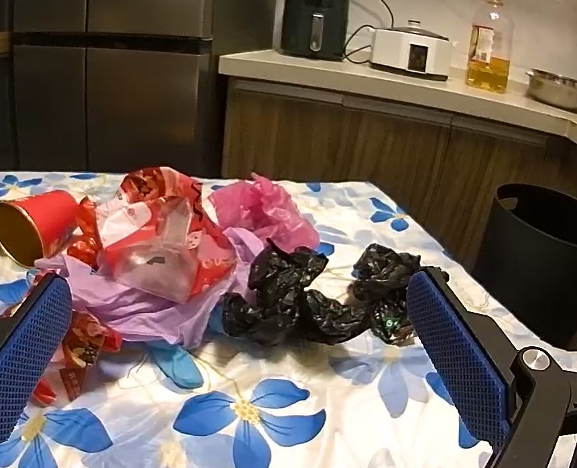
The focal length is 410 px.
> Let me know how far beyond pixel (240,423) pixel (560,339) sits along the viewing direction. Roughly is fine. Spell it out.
Twenty-one centimetres.
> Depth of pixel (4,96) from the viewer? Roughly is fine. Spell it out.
One hundred ten centimetres.
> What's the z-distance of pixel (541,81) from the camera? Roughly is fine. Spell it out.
One hundred sixteen centimetres.
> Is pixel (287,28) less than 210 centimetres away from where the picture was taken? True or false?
True.
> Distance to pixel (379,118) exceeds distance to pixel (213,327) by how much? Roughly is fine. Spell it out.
Sixty-eight centimetres.
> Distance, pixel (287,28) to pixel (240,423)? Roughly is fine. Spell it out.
One hundred twenty-six centimetres.
